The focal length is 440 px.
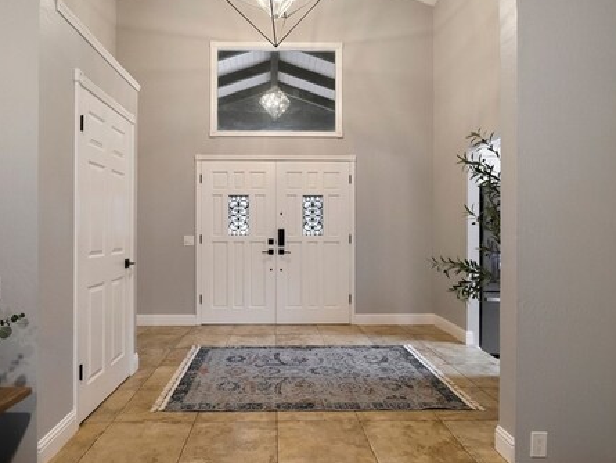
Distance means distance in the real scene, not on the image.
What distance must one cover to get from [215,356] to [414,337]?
2211 mm

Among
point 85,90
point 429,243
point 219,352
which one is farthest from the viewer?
point 429,243

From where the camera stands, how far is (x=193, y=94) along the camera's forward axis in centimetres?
544

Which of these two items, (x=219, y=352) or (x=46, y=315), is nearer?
(x=46, y=315)

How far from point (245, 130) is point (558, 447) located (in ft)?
14.8

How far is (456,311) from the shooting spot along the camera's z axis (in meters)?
4.92

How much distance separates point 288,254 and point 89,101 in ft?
10.9

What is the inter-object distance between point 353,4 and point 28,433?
559 cm

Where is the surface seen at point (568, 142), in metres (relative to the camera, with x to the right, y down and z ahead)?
(1.27, -0.44, 2.23)

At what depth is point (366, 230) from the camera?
18.4 feet

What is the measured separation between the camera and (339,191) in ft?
18.3

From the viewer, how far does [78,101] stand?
2439 mm

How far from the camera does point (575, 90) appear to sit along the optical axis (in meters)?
2.24

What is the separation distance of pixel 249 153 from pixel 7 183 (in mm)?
3643

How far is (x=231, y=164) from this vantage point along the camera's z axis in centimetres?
546

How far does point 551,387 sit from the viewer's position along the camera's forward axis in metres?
2.21

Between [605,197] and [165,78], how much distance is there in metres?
4.87

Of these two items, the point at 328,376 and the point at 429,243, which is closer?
the point at 328,376

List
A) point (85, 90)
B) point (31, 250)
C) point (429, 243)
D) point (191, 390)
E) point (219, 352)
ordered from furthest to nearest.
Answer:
1. point (429, 243)
2. point (219, 352)
3. point (191, 390)
4. point (85, 90)
5. point (31, 250)

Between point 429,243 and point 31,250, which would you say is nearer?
point 31,250

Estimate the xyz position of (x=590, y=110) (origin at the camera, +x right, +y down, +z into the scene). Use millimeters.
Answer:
(1375, -593, 2243)

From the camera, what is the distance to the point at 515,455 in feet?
7.24

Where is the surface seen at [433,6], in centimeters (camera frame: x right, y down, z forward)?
(157, -284, 565)
